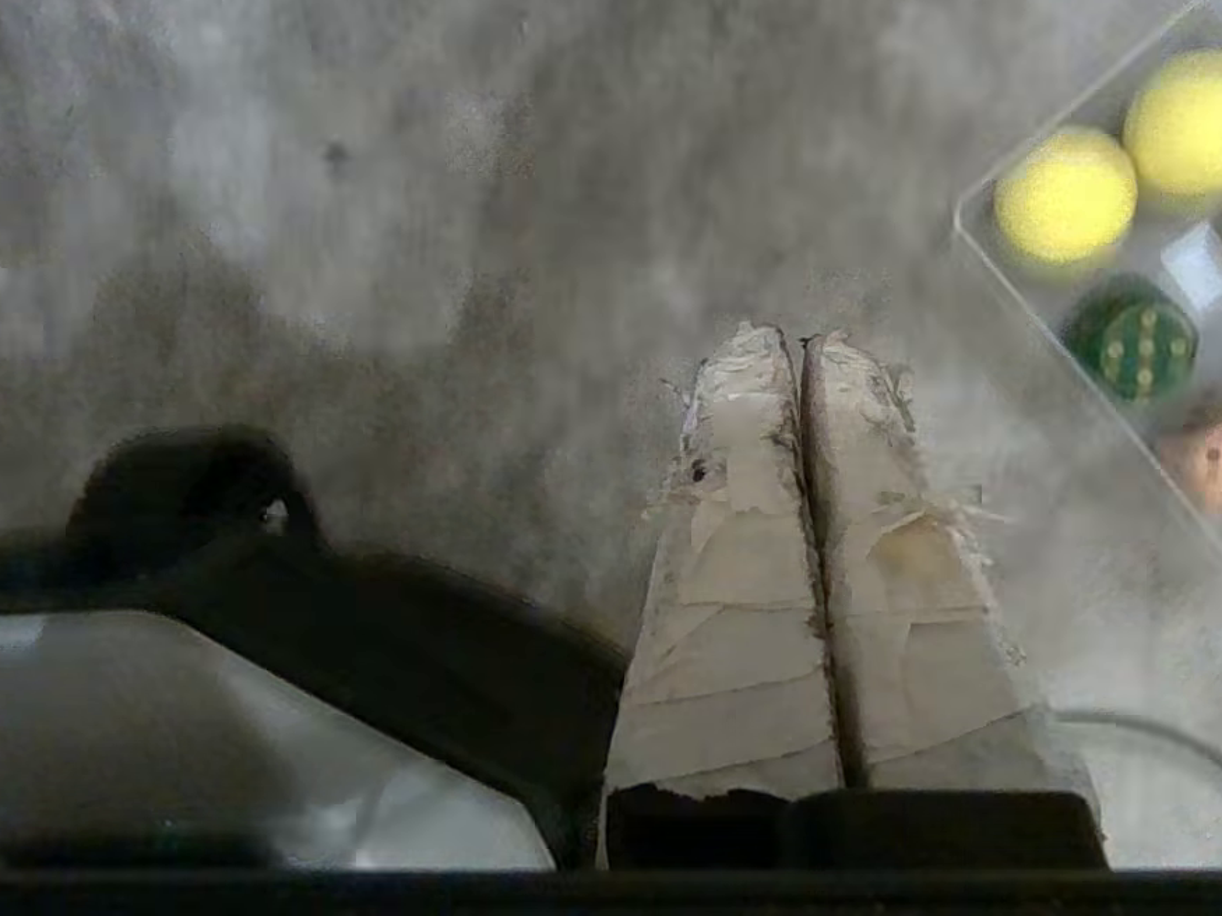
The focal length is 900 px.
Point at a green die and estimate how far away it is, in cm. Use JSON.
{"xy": [1133, 334], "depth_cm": 44.1}
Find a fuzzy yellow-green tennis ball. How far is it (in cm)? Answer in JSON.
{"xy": [1064, 198], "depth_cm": 41.9}
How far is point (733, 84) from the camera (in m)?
0.473
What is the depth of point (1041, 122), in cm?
46.7
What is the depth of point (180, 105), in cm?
49.6
